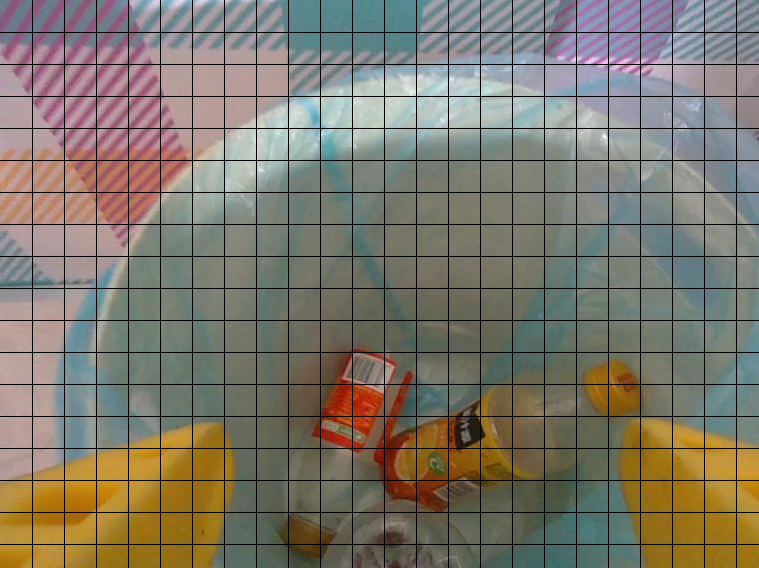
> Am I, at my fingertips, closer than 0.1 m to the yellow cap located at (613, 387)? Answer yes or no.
no
